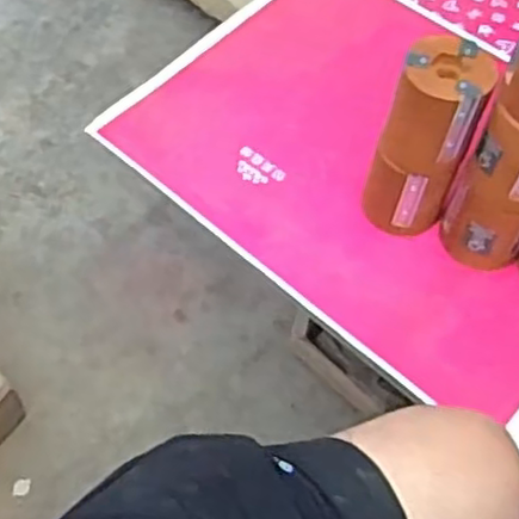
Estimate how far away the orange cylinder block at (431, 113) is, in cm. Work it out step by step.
Opposite edges: (466, 40), (405, 172)
True size: about 12.6 cm
Apparent size = sqrt((466 - 405)^2 + (172 - 40)^2) = 145 px
Focal length: about 810 px
Depth = focal length * true size / apparent size = 810 * 12.6 / 145 = 70.4 cm
